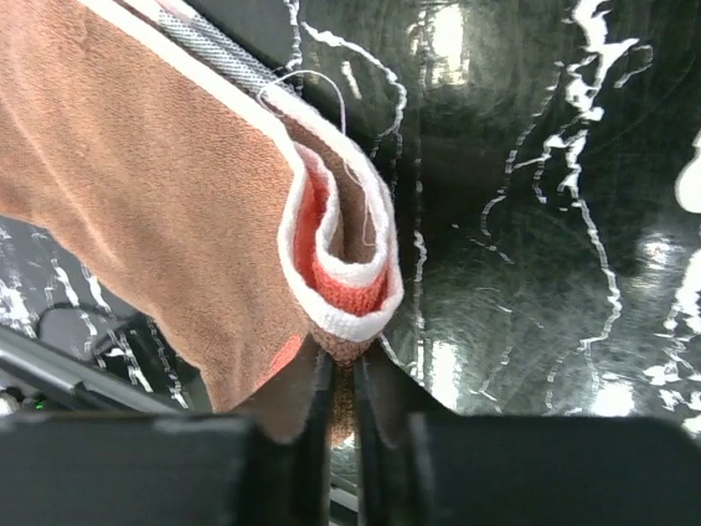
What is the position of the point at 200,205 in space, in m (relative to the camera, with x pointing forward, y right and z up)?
(0.183, -0.057, 0.022)

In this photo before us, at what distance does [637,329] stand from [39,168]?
24.6cm

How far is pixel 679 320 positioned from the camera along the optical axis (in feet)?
0.429

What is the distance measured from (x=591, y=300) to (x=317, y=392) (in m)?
0.091

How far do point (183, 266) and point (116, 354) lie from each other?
15.9 cm

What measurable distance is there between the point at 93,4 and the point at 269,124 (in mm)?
78

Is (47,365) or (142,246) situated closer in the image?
(142,246)

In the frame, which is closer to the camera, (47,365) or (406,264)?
(406,264)

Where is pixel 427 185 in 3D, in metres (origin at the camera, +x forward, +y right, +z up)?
(0.150, 0.024, 0.024)

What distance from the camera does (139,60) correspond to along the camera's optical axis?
0.167 metres

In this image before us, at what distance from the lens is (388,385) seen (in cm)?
9.4

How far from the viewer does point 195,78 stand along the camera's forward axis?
0.523 feet

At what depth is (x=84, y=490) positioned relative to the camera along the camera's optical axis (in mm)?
31

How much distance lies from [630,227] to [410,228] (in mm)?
63

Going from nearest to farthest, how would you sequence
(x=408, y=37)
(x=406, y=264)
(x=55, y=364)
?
(x=408, y=37) → (x=406, y=264) → (x=55, y=364)

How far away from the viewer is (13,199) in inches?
9.26

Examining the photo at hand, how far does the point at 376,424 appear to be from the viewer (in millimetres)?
76

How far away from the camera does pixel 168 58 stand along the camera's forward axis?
0.161 meters

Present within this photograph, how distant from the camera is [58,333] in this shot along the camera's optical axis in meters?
0.356

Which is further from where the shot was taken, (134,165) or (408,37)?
(134,165)

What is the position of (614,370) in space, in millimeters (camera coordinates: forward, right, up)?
(147, 81, -33)

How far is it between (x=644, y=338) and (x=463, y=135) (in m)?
0.078

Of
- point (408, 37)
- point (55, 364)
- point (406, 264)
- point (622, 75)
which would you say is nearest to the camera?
point (622, 75)
